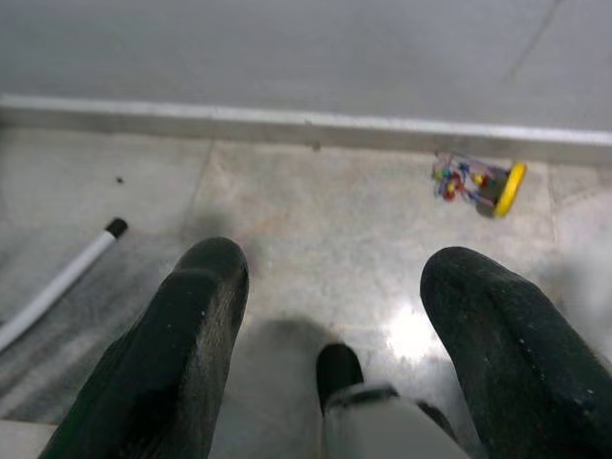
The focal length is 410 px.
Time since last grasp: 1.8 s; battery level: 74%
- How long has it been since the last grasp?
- 1.8 s
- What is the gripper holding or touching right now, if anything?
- Nothing between its fingers
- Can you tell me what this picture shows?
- Two dark gripper fingers reach over a pale stone-like surface, with a white stick with a black tip on the left and a small yellow object with colourful bits near a ledge on the right.
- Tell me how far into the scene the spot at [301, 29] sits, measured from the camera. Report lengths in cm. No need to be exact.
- 43 cm
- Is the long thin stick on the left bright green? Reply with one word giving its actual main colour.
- White
